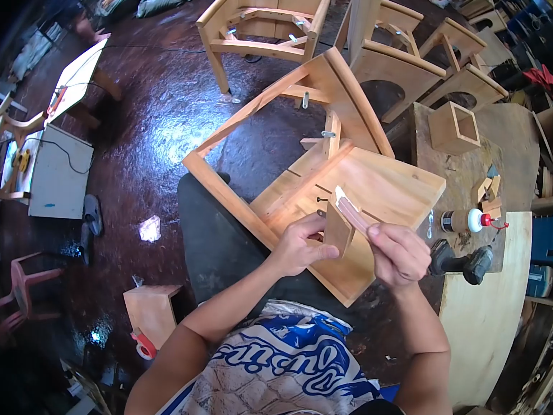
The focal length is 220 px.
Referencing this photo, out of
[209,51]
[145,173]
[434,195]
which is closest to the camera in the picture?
[434,195]

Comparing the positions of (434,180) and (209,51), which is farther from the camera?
(209,51)

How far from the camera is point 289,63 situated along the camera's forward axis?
1.185 metres

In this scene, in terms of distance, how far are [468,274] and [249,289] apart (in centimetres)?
51.0

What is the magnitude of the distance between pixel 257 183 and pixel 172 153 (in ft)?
1.766

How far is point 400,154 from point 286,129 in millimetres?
678

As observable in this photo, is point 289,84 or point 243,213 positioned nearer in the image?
point 243,213

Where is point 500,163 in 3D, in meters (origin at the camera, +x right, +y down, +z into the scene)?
(1.053, -0.228, 0.623)

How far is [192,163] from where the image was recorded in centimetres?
41.6

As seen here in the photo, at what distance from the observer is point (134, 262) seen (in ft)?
3.590

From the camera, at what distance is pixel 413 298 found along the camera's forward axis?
10.90 inches

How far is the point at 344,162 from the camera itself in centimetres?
68.7

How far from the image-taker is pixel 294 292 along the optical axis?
0.493 metres

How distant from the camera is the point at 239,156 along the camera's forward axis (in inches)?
44.13

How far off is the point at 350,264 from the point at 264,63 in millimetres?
1312

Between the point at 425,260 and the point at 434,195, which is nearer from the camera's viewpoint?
the point at 425,260

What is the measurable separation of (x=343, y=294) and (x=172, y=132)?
1.235 m

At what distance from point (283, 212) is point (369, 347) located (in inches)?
40.89

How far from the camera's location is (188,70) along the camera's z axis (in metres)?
1.237

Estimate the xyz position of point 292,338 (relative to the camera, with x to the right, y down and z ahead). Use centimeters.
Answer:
(2.3, 23.2, 34.2)

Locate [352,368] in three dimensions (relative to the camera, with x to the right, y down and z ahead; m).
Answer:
(0.117, 0.263, 0.272)

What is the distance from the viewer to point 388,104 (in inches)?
49.58

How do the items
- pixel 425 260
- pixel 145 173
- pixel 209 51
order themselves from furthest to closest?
pixel 145 173 > pixel 209 51 > pixel 425 260
